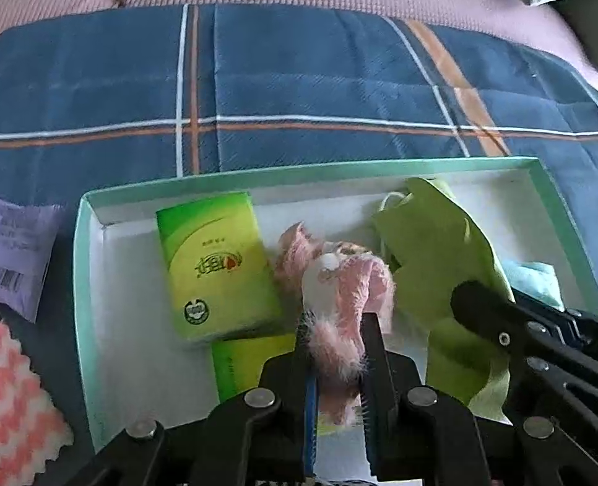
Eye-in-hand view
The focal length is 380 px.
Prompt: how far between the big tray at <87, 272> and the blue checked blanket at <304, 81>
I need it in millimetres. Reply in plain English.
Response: I'd say 188 mm.

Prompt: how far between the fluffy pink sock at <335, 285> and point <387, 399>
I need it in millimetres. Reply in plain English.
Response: I'd say 42 mm.

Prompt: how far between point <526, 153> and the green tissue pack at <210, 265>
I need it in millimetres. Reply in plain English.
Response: I'd say 263 mm.

